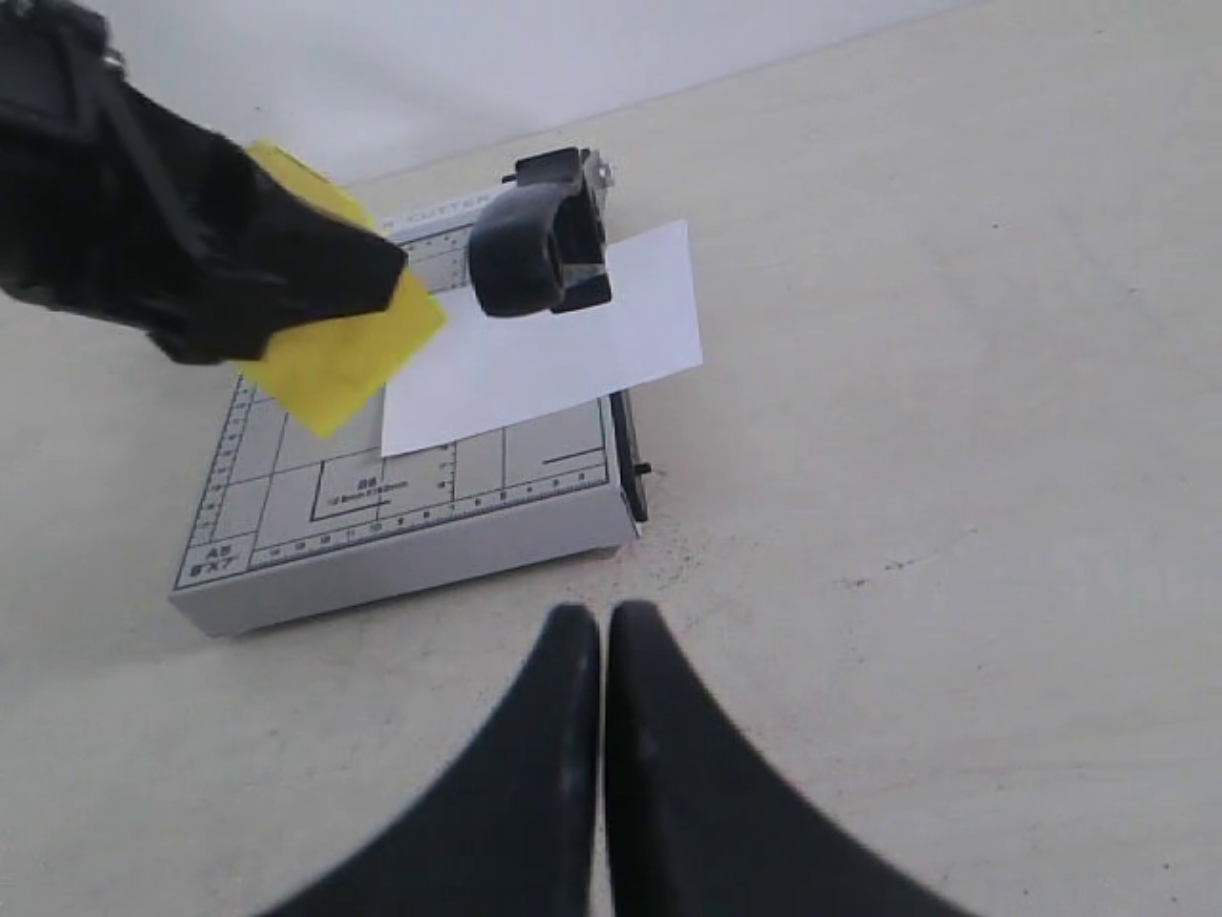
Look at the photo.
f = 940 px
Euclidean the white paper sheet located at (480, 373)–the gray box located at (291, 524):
10 cm
